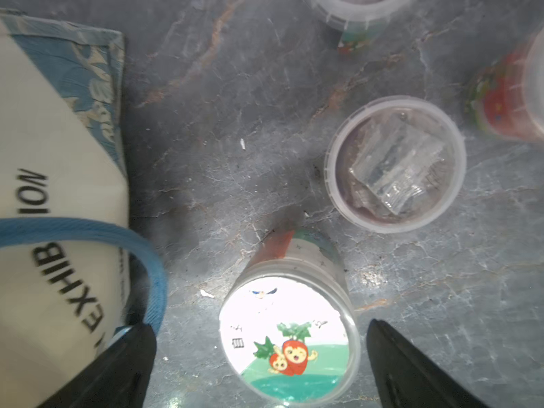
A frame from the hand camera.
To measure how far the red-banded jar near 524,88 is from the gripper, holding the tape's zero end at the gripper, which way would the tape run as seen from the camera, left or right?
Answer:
Right
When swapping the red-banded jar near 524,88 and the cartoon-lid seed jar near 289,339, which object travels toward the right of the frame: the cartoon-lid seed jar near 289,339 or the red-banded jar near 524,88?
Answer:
The cartoon-lid seed jar
